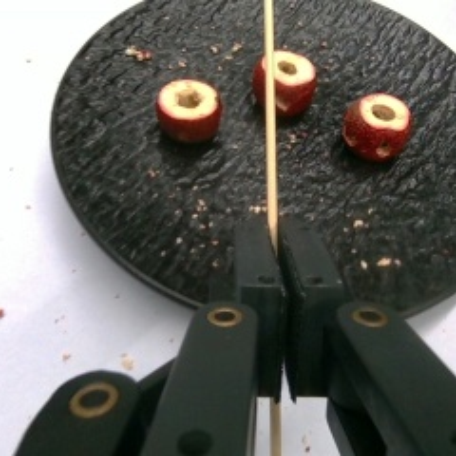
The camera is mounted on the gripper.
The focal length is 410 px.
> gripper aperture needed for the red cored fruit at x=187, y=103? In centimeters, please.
2.8
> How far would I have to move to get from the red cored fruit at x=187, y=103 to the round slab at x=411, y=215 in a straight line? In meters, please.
0.111
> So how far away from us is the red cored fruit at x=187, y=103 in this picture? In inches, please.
7.4
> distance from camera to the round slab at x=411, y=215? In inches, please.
6.9
